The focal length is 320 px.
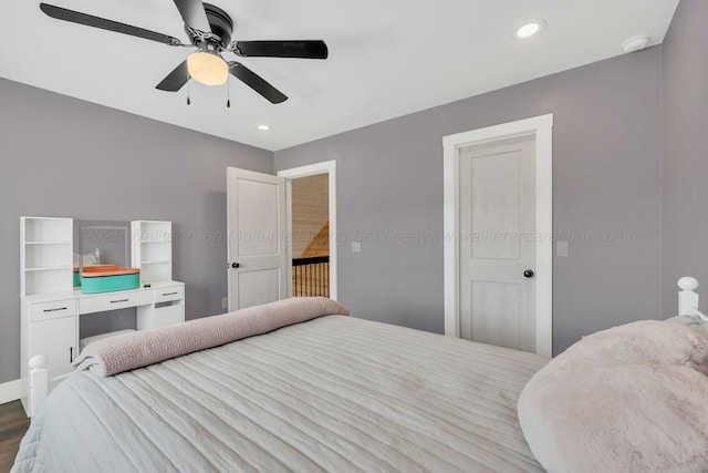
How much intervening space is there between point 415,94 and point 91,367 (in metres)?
2.78

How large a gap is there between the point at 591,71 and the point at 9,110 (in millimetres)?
4357

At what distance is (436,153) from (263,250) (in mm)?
2320

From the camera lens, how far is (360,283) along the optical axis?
3572mm

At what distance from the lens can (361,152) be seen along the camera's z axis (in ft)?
11.7

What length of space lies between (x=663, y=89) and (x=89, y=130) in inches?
173

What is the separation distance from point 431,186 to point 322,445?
2.56m

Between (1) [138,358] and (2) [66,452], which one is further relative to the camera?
(1) [138,358]

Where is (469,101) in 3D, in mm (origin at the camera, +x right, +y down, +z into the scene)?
(1017, -1188, 2814)

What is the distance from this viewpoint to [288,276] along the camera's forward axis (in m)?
4.25

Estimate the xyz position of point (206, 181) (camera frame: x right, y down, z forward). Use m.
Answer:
(-1.72, -0.64, 3.71)

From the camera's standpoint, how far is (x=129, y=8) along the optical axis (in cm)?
169

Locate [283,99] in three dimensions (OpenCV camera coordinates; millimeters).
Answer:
(-477, -931, 2172)

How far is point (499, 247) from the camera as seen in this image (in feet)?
9.10

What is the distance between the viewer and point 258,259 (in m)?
3.86

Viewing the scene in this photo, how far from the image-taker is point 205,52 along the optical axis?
162 cm

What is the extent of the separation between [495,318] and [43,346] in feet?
11.5

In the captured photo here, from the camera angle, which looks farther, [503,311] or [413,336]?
[503,311]

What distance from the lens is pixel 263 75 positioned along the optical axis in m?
2.40

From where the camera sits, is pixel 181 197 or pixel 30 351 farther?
pixel 181 197

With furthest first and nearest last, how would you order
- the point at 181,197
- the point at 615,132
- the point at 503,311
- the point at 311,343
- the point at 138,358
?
the point at 181,197 → the point at 503,311 → the point at 615,132 → the point at 311,343 → the point at 138,358

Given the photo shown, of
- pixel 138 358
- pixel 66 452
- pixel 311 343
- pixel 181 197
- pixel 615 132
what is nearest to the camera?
pixel 66 452

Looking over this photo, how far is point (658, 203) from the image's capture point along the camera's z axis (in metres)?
2.07
